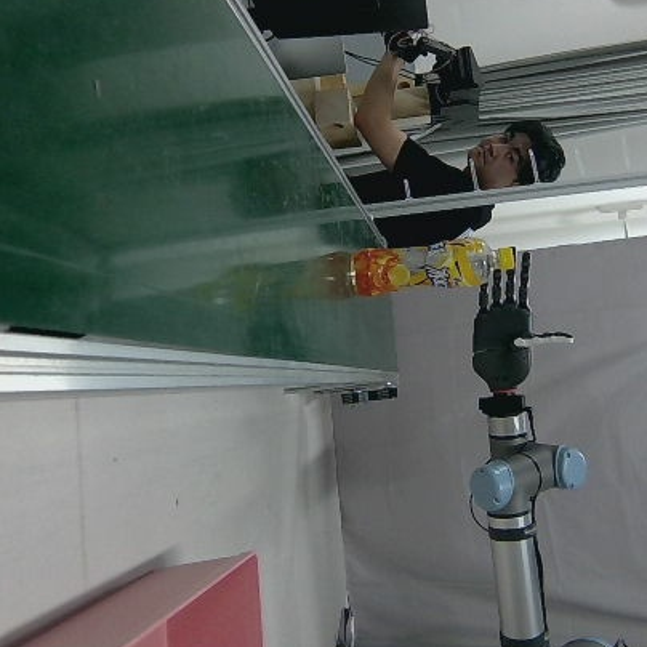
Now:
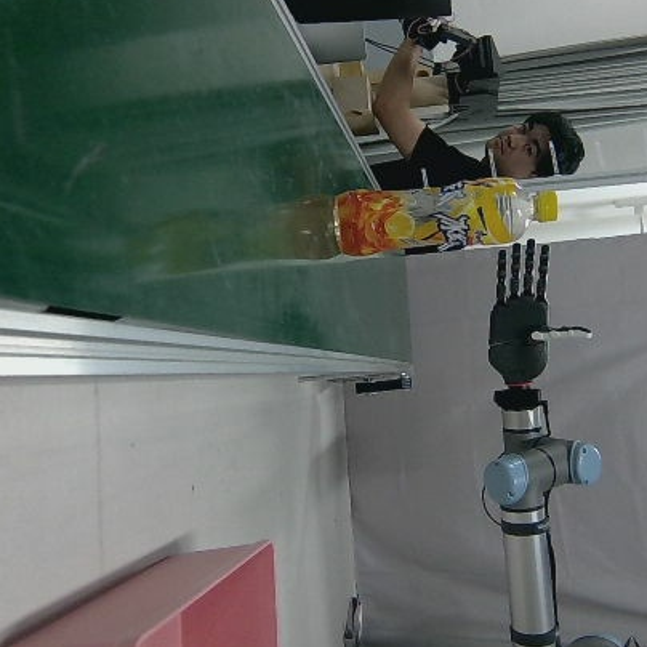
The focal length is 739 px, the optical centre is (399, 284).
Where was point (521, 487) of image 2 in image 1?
[507, 493]
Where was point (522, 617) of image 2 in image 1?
[511, 622]
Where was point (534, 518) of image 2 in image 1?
[520, 523]
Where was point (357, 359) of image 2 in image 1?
[339, 369]
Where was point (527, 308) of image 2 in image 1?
[510, 315]
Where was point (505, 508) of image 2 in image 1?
[491, 514]
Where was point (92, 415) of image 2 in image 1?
[73, 431]
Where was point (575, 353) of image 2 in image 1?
[561, 357]
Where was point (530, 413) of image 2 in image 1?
[515, 420]
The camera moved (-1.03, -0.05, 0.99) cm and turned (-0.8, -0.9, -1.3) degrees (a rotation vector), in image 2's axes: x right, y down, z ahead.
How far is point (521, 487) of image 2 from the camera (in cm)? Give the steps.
In image 1: (507, 493)
Lens distortion: small
Without the rotation = (507, 493) rotated by (0.8, 0.9, 1.3) degrees = (514, 485)
Parallax in x = 514 - 521 = -7 px, too small to triangulate
Estimated depth ~ 122.6 cm
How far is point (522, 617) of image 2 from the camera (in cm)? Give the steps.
In image 1: (511, 622)
Lens distortion: small
Without the rotation = (511, 622) rotated by (0.8, 0.9, 1.3) degrees = (515, 613)
Parallax in x = 515 - 522 = -7 px, too small to triangulate
Estimated depth ~ 125.4 cm
